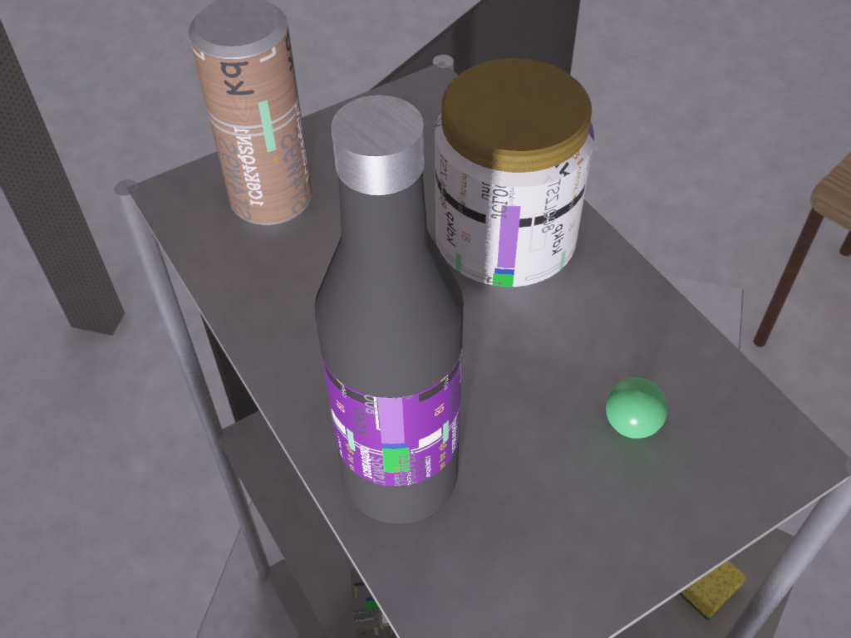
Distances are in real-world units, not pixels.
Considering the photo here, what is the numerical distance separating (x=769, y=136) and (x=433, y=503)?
236.8 centimetres

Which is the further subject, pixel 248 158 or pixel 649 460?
pixel 248 158

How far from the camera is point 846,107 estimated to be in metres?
2.64

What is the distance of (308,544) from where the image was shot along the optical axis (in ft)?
2.62

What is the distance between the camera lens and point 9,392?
2.08 meters

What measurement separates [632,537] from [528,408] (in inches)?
3.47

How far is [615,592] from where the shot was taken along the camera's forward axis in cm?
44.9

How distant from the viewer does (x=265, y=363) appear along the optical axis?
533 mm

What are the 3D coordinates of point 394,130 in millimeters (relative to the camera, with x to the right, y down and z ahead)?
(-10, -61, 306)

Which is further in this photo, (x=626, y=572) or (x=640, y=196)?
(x=640, y=196)

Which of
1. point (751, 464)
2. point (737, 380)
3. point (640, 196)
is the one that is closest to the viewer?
point (751, 464)

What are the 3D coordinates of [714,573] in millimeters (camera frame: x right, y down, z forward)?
(329, 290, 1078)

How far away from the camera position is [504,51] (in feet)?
3.37

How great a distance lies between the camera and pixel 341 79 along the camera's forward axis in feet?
8.97

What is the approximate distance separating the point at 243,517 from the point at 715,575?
53.4 centimetres

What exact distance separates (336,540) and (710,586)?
49.3cm

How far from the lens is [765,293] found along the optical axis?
2.23m
